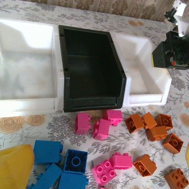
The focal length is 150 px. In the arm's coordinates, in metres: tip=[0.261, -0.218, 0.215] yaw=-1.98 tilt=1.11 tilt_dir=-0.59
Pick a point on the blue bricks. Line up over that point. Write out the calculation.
Blue bricks: pixel (73, 161)
Going straight down, the gripper lands at: (69, 182)
Gap right in the picture ≈ 0.002 m
Gap up in the picture ≈ 0.029 m
Picture right, in the arm's axes = (cos(yaw), sin(yaw)) = (cos(-1.98), sin(-1.98)) = (-0.398, -0.917)
Picture up, in the arm's axes = (-sin(yaw), cos(yaw)) = (0.917, -0.398)
Move = gap right × picture right + gap up × picture up = 0.002 × (-0.398, -0.917) + 0.029 × (0.917, -0.398) = (0.026, -0.013) m
Goal = tip + move = (0.261, -0.218) + (0.026, -0.013) = (0.287, -0.231) m
Length of the move = √(0.026² + (-0.013)²) = 0.029 m
Lined up before the move (within 0.02 m)? 0.029 ≥ 0.02, so no
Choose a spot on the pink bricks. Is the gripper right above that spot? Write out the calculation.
Pink bricks: pixel (101, 128)
Going straight down, the gripper lands at: (69, 182)
Gap right in the picture ≈ 0.045 m
Gap up in the picture ≈ 0.090 m
Picture right, in the arm's axes = (cos(yaw), sin(yaw)) = (cos(-1.98), sin(-1.98)) = (-0.398, -0.917)
Picture up, in the arm's axes = (-sin(yaw), cos(yaw)) = (0.917, -0.398)
Move = gap right × picture right + gap up × picture up = 0.045 × (-0.398, -0.917) + 0.090 × (0.917, -0.398) = (0.065, -0.077) m
Goal = tip + move = (0.261, -0.218) + (0.065, -0.077) = (0.326, -0.295) m
Length of the move = √(0.065² + (-0.077)²) = 0.101 m
Lined up (within 0.02 m)? 0.101 ≥ 0.02, so no
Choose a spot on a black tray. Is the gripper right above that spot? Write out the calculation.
Black tray: pixel (91, 103)
Going straight down, the gripper lands at: (69, 182)
Gap right in the picture ≈ 0.022 m
Gap up in the picture ≈ 0.135 m
Picture right, in the arm's axes = (cos(yaw), sin(yaw)) = (cos(-1.98), sin(-1.98)) = (-0.398, -0.917)
Picture up, in the arm's axes = (-sin(yaw), cos(yaw)) = (0.917, -0.398)
Move = gap right × picture right + gap up × picture up = 0.022 × (-0.398, -0.917) + 0.135 × (0.917, -0.398) = (0.115, -0.074) m
Goal = tip + move = (0.261, -0.218) + (0.115, -0.074) = (0.376, -0.292) m
Length of the move = √(0.115² + (-0.074)²) = 0.137 m
Lined up (within 0.02 m)? 0.137 ≥ 0.02, so no
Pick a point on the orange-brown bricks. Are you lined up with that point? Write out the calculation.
Orange-brown bricks: pixel (150, 126)
Going straight down, the gripper lands at: (69, 182)
Gap right in the picture ≈ 0.154 m
Gap up in the picture ≈ 0.109 m
Picture right, in the arm's axes = (cos(yaw), sin(yaw)) = (cos(-1.98), sin(-1.98)) = (-0.398, -0.917)
Picture up, in the arm's axes = (-sin(yaw), cos(yaw)) = (0.917, -0.398)
Move = gap right × picture right + gap up × picture up = 0.154 × (-0.398, -0.917) + 0.109 × (0.917, -0.398) = (0.039, -0.185) m
Goal = tip + move = (0.261, -0.218) + (0.039, -0.185) = (0.300, -0.403) m
Length of the move = √(0.039² + (-0.185)²) = 0.189 m
Lined up (within 0.02 m)? 0.189 ≥ 0.02, so no
